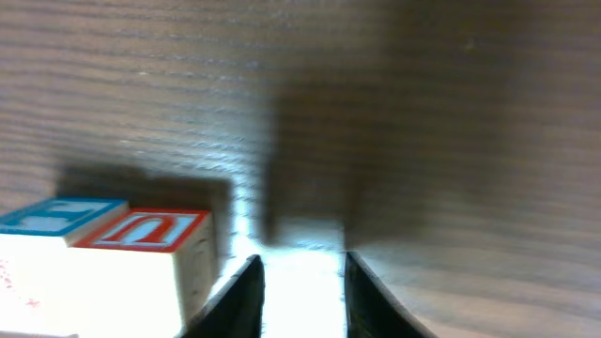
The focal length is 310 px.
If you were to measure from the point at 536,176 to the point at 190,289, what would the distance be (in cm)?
11.2

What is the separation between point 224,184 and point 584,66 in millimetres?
114

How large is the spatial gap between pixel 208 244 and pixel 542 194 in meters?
0.110

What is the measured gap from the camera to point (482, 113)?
0.092 meters

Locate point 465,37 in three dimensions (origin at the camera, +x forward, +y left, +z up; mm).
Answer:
(88, -49, 38)

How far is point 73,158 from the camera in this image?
0.106 m

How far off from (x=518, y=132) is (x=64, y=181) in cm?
15.4

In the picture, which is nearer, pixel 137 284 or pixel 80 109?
pixel 137 284

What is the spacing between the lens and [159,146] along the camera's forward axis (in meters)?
0.103

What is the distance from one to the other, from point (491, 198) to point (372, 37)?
0.064 metres

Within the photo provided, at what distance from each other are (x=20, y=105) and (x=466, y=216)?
0.155m

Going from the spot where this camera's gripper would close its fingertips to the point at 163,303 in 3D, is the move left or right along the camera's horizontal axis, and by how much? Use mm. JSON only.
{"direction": "left", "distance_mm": 36}

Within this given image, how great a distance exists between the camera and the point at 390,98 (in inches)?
3.68

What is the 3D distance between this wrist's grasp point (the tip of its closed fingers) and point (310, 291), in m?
0.020

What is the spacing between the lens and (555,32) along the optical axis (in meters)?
0.086

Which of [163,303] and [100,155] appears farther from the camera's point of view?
[100,155]

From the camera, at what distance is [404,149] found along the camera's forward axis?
0.097 metres

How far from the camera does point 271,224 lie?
10.6 cm

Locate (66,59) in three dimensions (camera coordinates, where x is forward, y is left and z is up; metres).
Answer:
(0.099, 0.076, 0.035)

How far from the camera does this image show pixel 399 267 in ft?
0.347

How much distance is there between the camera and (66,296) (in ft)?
0.272

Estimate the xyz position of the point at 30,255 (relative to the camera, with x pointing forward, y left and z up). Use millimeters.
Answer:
(81, 72, -24)

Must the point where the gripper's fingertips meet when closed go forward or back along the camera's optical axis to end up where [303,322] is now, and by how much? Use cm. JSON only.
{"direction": "forward", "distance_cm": 1.9}

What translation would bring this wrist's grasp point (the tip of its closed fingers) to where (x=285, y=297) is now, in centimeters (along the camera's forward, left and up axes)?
(1.7, 0.4, -1.3)
